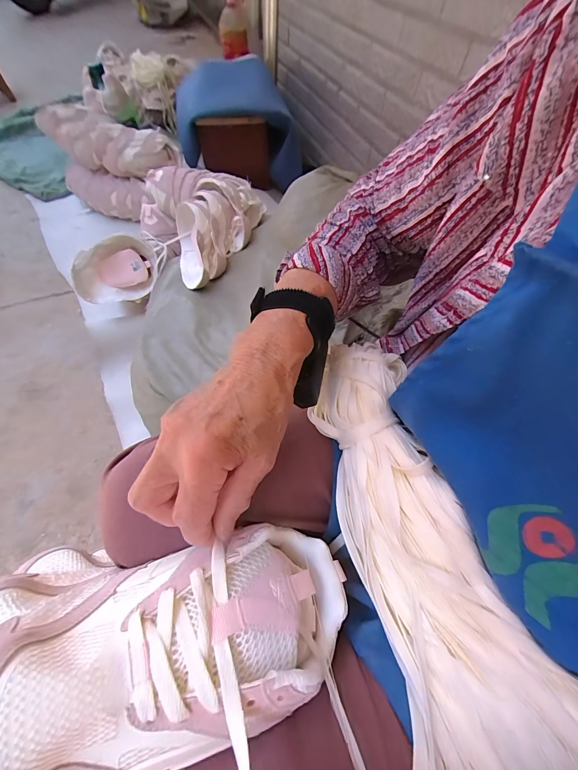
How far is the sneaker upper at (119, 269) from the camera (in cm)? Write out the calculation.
Edge pixels: (71, 270), (159, 270)
Actual size ≈ 22.0 cm
Size in the image = 159 - 71 = 88 px
Focal length ≈ 310 px
Distance = focal length · actual size / size in the image = 310 · 22.0 / 88 = 77.5 cm
